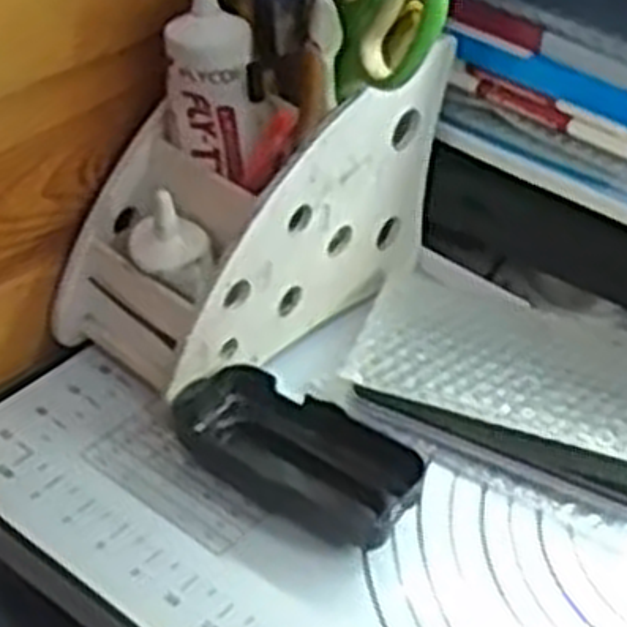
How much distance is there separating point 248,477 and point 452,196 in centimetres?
19.2

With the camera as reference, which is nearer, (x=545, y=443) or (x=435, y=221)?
(x=545, y=443)

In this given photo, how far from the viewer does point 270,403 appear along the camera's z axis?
22.22 inches

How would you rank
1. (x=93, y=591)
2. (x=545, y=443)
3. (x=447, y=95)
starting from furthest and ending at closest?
(x=447, y=95)
(x=545, y=443)
(x=93, y=591)

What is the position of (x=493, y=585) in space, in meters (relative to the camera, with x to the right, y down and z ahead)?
(0.076, 0.113, 0.525)

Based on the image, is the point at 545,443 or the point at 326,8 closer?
the point at 326,8

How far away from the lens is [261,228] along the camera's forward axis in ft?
1.769

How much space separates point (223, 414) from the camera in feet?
1.842

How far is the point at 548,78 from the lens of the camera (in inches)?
23.48

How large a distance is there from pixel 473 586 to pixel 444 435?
0.239 ft

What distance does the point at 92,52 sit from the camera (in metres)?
0.526

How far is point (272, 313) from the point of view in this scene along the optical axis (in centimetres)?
58.5

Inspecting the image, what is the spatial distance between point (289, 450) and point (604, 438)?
141mm

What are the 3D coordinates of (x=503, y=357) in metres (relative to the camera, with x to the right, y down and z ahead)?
(0.090, 0.021, 0.586)

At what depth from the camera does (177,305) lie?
0.550m

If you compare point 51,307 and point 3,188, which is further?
point 51,307

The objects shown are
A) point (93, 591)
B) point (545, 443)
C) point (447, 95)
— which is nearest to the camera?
point (93, 591)

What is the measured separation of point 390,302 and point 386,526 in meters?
0.138

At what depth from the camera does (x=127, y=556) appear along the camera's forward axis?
51.2 centimetres

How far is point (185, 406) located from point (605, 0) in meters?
0.268

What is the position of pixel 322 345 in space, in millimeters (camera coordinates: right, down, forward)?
(5, 16, 633)

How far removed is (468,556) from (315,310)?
0.147 metres

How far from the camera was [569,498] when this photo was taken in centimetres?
54.6
